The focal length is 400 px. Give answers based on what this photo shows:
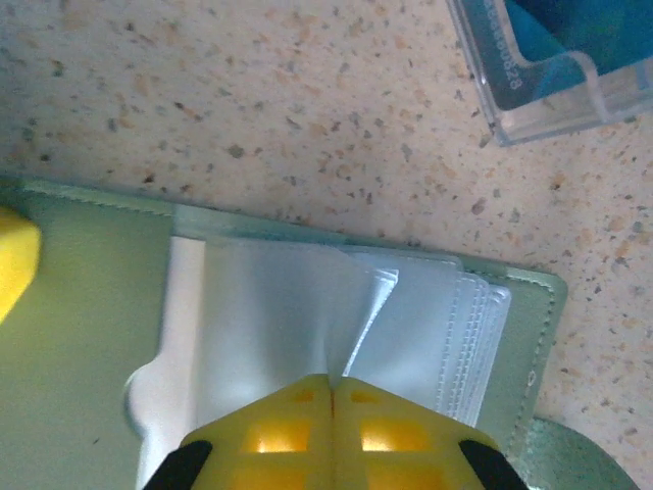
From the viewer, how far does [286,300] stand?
0.102m

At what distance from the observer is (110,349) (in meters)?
0.108

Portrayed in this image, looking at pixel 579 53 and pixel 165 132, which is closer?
pixel 579 53

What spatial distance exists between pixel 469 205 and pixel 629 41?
44 mm

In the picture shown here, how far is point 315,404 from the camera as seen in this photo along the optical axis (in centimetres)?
7.6

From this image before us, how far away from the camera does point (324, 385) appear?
8.4 cm

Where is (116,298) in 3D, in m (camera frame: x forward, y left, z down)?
(0.106, 0.056, 0.013)

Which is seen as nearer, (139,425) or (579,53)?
(579,53)

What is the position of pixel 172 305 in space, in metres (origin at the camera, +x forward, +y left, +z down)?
(0.104, 0.041, 0.015)

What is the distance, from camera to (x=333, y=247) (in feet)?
0.331

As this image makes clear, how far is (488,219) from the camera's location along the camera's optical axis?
10.3 centimetres

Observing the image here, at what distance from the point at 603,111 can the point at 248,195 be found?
76mm

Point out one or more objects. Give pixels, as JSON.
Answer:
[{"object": "clear tray", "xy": [557, 107]}, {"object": "clear sleeve", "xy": [296, 307]}]

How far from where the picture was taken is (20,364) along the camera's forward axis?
4.28 inches

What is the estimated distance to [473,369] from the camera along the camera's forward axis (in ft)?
0.352

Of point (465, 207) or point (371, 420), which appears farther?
point (465, 207)

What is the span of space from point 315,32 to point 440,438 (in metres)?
0.090
